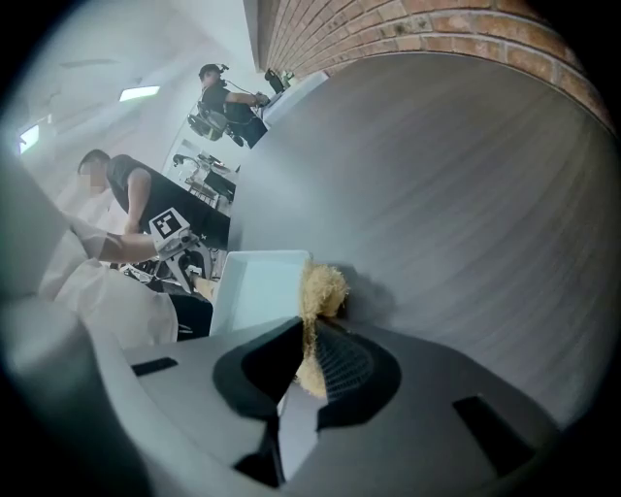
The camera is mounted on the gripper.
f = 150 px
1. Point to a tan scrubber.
(x=319, y=296)
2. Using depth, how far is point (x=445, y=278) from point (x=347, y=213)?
That's roughly 12.4 cm.
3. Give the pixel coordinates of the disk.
I can't see the disk here.
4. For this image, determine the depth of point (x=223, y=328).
Depth: 22.5 cm.
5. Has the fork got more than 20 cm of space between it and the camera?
This image doesn't seem to have a fork in it.
